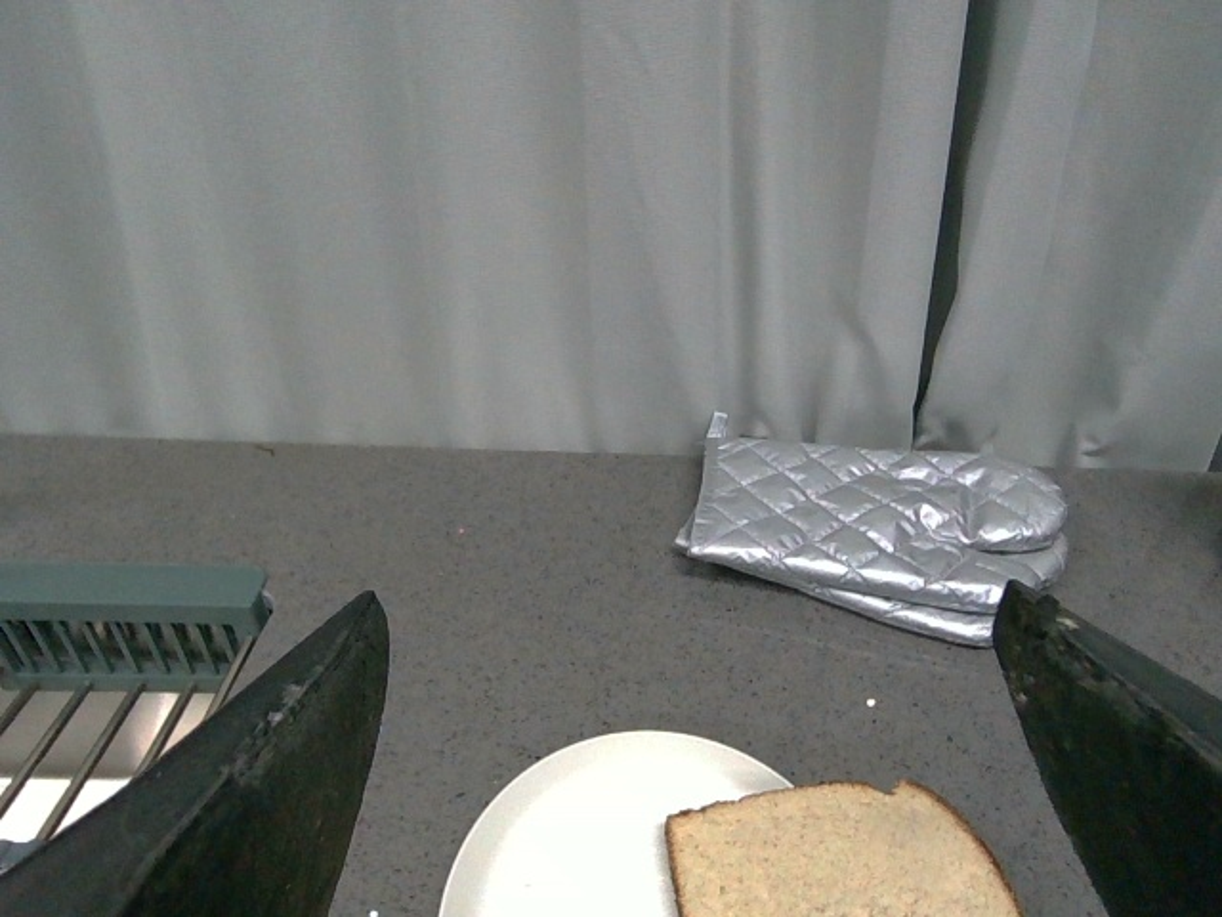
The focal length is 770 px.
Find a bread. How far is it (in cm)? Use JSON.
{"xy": [842, 856], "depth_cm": 32.5}
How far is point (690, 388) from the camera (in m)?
0.613
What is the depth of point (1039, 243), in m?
0.530
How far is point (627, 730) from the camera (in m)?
0.414
